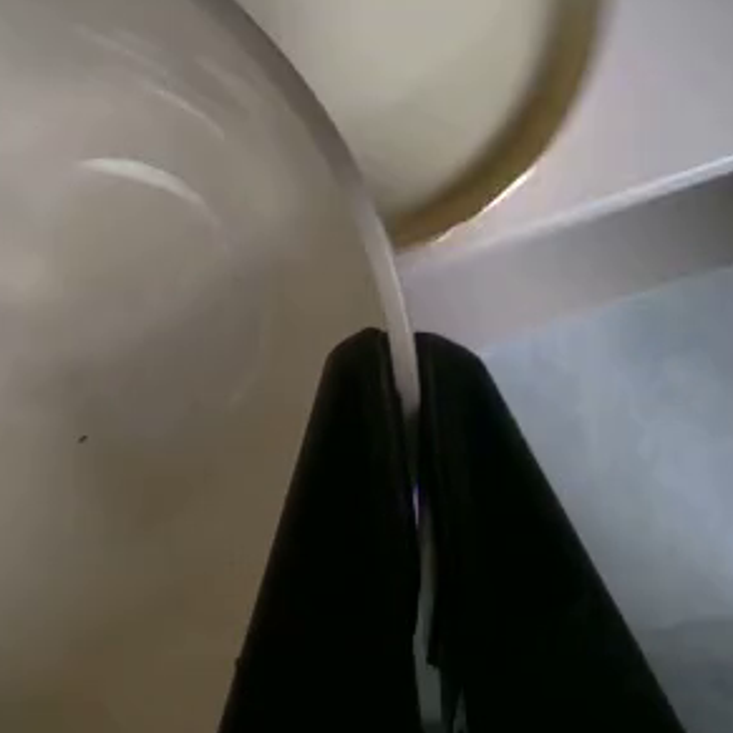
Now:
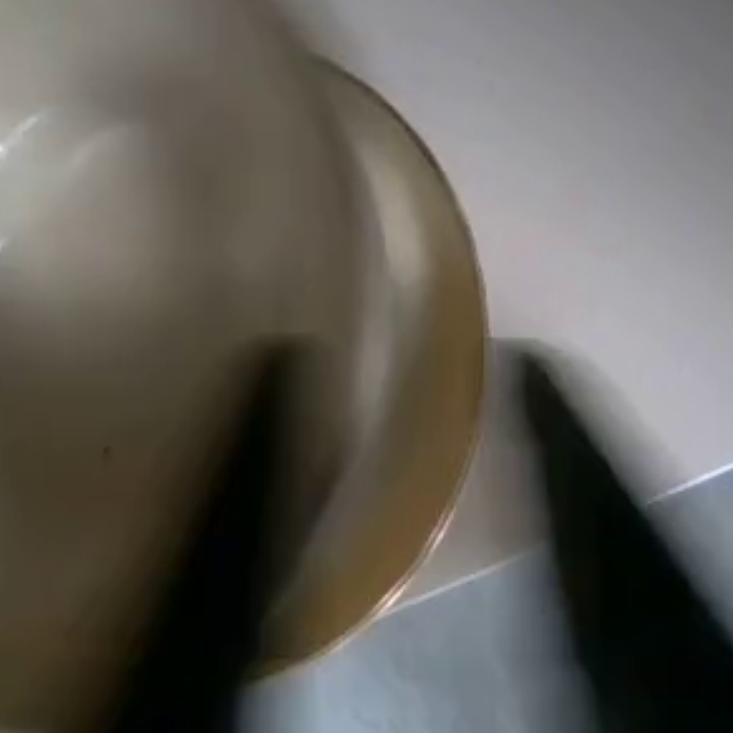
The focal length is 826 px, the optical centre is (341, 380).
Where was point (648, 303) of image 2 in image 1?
[712, 26]
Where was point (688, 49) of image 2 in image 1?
out of view
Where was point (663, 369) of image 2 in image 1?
[714, 77]
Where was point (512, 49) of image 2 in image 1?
out of view
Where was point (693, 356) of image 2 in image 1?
out of view
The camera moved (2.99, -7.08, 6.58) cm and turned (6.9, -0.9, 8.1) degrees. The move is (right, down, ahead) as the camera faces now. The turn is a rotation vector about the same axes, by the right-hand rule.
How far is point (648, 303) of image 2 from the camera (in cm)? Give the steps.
In image 1: (712, 26)
Lens distortion: small
Without the rotation = (712, 26) rotated by (-6.9, 0.9, -8.1) degrees = (665, 90)
Disparity in y = 90 - 303 = -213 px
Pixels from centre = 90 - 380 = -290 px
Depth = (focal length × move down - pixels from centre × move ahead) / disparity = (826 × (-7.08) - (-290) × 6.58) / (-213) = (-5848.08 - (-1908.2)) / (-213) = -3939.88 / (-213) = 18.5 cm
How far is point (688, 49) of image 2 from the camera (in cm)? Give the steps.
In image 1: out of view, so can't triangulate
Estimated depth ≈ 18.0 cm
